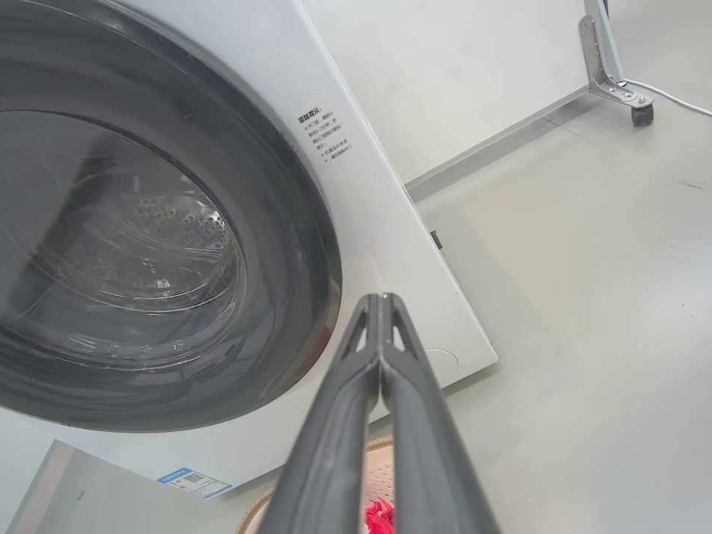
> need distance the surface at 590,293 to the surface at 96,302
(in cm)
74.0 cm
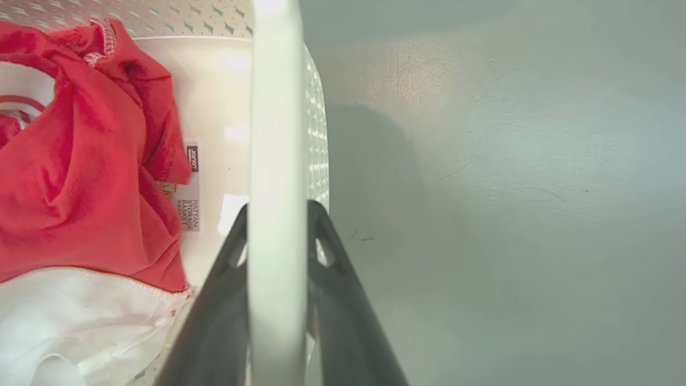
> need distance the surface at 21,221 to the surface at 119,51
(in cm)
8.4 cm
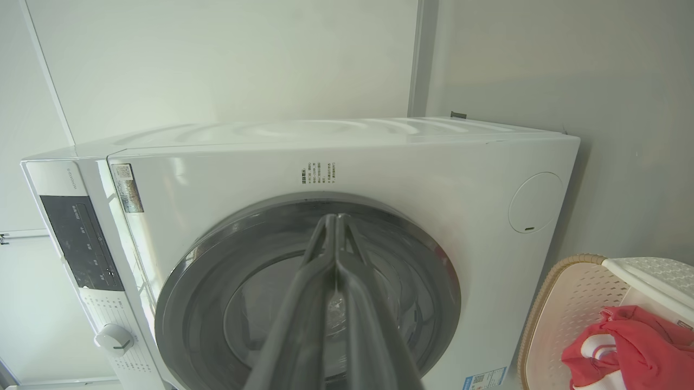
> need distance the surface at 542,96 to the surface at 304,195
(in cm)
53.3 cm
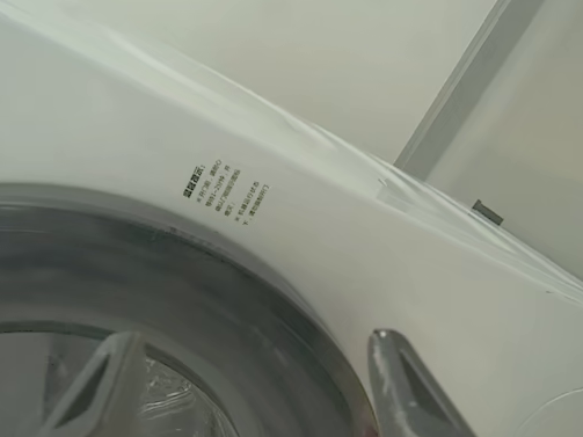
> need distance the surface at 385,20 to the surface at 6,17
(in cm)
78.7 cm
